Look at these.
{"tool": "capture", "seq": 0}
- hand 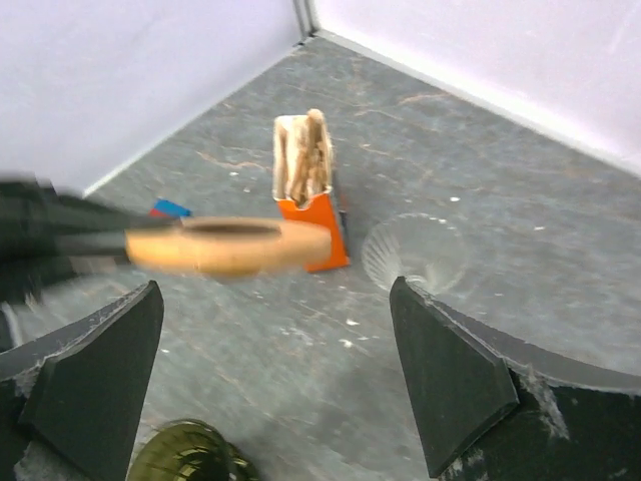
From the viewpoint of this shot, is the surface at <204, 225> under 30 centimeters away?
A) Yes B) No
A) Yes
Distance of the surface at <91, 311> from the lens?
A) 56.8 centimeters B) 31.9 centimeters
A) 56.8 centimeters
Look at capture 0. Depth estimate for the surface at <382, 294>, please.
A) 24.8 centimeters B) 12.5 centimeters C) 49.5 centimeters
C) 49.5 centimeters
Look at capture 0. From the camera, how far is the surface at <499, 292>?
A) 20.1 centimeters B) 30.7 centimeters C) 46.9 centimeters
C) 46.9 centimeters
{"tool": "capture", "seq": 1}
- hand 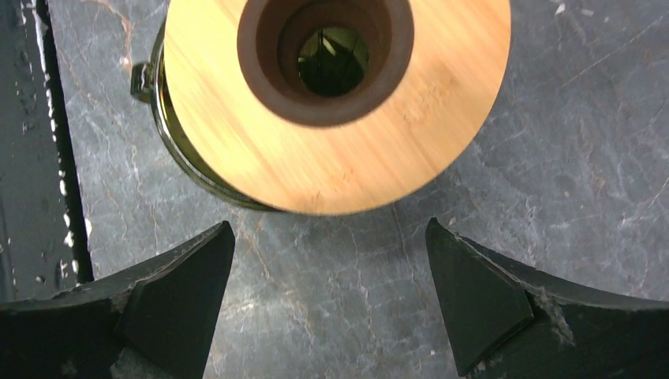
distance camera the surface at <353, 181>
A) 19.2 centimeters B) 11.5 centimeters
B) 11.5 centimeters
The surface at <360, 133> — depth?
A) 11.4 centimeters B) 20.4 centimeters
A) 11.4 centimeters
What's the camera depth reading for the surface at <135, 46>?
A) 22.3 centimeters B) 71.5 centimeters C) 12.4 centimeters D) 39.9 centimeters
A) 22.3 centimeters
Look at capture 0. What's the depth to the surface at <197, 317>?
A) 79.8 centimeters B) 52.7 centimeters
B) 52.7 centimeters
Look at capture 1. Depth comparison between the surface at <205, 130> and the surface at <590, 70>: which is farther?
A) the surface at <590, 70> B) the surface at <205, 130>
A) the surface at <590, 70>
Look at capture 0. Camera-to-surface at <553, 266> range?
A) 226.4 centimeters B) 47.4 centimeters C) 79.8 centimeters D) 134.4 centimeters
B) 47.4 centimeters
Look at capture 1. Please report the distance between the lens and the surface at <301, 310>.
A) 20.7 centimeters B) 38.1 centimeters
A) 20.7 centimeters
